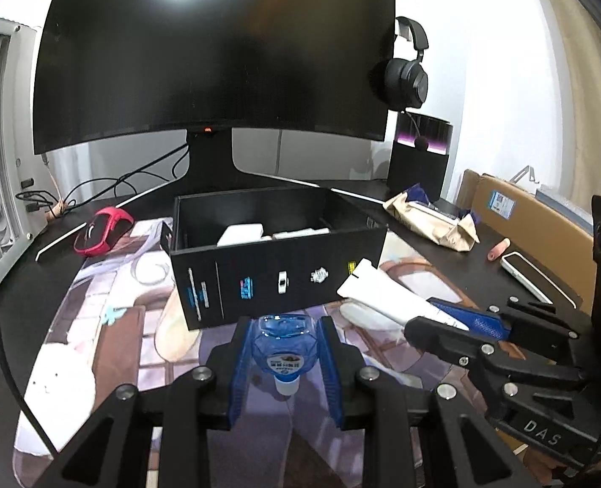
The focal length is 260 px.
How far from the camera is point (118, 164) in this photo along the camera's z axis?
46.8 cm

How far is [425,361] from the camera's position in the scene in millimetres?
175

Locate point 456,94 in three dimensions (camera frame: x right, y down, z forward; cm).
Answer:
(41.2, -39.2, 50.6)

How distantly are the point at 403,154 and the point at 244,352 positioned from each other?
54.4 cm

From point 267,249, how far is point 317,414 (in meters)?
0.12

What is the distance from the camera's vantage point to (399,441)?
4.7cm

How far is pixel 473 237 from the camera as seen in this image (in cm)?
34.0

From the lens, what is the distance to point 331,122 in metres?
0.39

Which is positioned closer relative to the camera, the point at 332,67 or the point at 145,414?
the point at 145,414

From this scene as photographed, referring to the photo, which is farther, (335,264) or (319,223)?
(319,223)

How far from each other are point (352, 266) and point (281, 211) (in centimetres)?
11.6

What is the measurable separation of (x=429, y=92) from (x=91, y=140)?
0.79 metres

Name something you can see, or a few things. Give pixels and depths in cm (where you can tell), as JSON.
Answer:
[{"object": "phone", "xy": [529, 274]}, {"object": "small blue bottle", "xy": [284, 348], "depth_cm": 10.1}, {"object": "red mouse", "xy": [104, 230], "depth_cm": 26.1}, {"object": "speaker", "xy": [419, 153]}, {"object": "crumpled paper bag", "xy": [436, 223], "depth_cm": 38.3}, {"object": "open black box", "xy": [279, 267], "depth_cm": 18.9}]

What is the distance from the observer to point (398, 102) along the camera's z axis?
38.0 centimetres

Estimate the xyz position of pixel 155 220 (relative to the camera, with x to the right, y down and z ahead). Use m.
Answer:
(-0.225, -0.039, 0.360)

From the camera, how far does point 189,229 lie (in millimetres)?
261

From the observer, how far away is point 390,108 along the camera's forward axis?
42.0 centimetres

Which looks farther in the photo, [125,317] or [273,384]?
[125,317]
